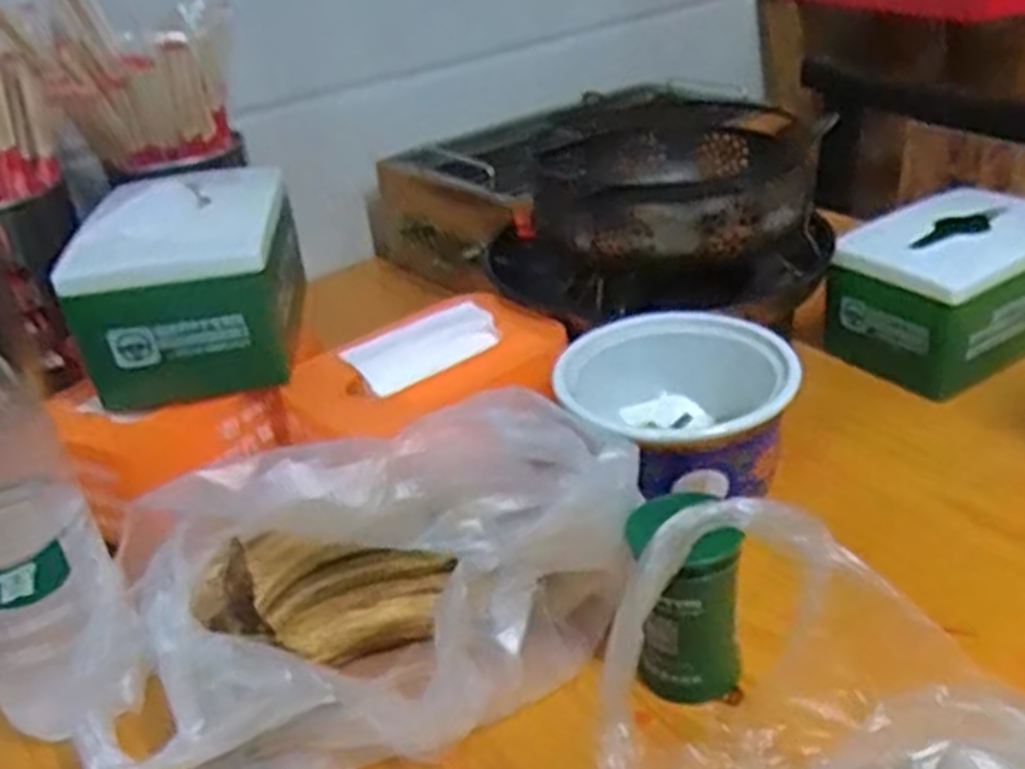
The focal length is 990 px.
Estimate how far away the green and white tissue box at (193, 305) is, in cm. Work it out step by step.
Edges: (53, 290), (304, 290)
Physical size ≈ 15.2 cm
Apparent size = 304 - 53 = 251 px
Depth = focal length * physical size / apparent size = 990 * 15.2 / 251 = 60.0 cm
